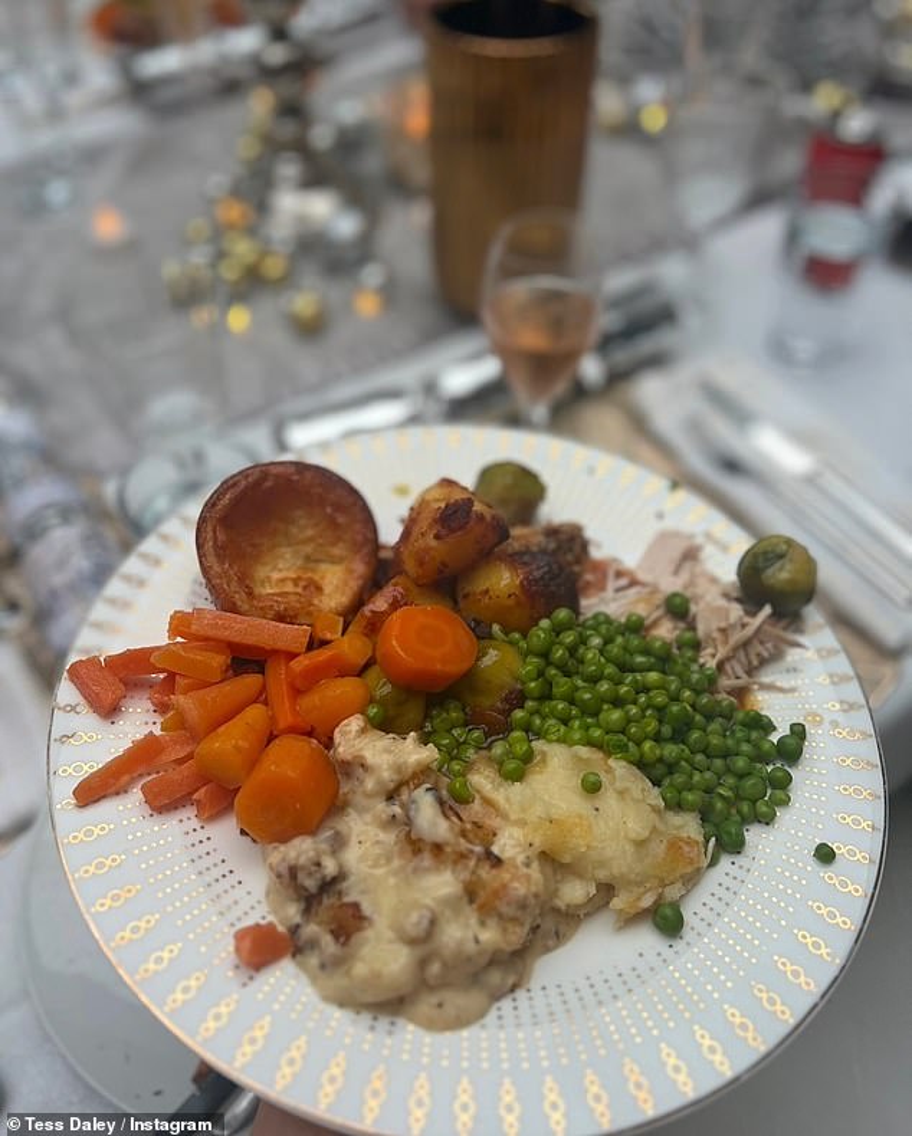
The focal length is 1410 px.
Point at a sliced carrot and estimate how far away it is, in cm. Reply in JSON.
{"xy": [133, 765], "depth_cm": 54.2}
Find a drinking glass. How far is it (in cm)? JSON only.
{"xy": [541, 307], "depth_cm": 77.1}
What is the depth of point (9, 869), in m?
0.62
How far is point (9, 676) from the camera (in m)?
0.69
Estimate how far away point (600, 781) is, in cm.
53.5
